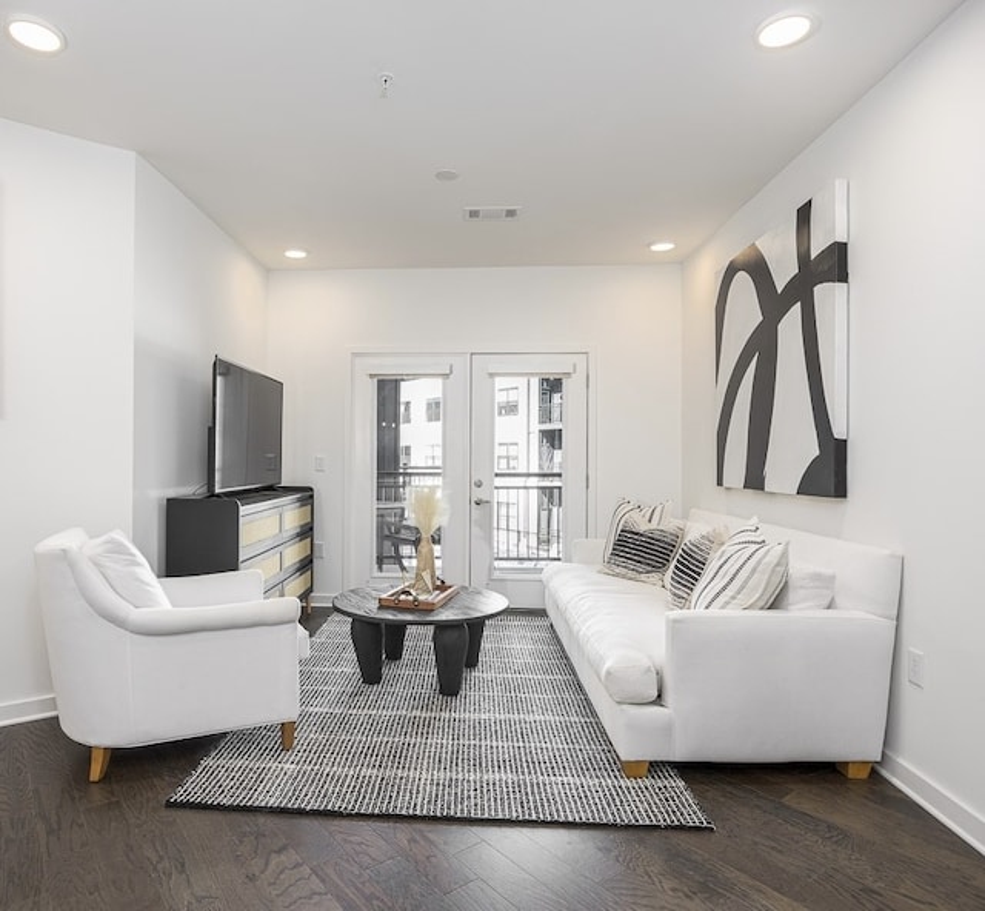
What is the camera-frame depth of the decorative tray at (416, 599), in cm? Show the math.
Opposite edges: (377, 599), (457, 592)
Actual span parallel to the image plane ~ 38.6 cm
Span in the image = sqrt((457 - 377)**2 + (599 - 592)**2) = 80 px
Focal length ~ 680 px
Distance = focal length * actual span / span in the image = 680 * 38.6 / 80 = 328.1 cm
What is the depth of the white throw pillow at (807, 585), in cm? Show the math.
Opposite edges: (775, 601), (833, 601)
Actual span parallel to the image plane ~ 21.5 cm
Span in the image = 833 - 775 = 58 px
Distance = focal length * actual span / span in the image = 680 * 21.5 / 58 = 252.1 cm
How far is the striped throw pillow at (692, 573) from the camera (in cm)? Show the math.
Opposite edges: (716, 528), (674, 606)
Actual span parallel to the image plane ~ 41.6 cm
Span in the image = sqrt((716 - 674)**2 + (606 - 528)**2) = 89 px
Distance = focal length * actual span / span in the image = 680 * 41.6 / 89 = 317.8 cm
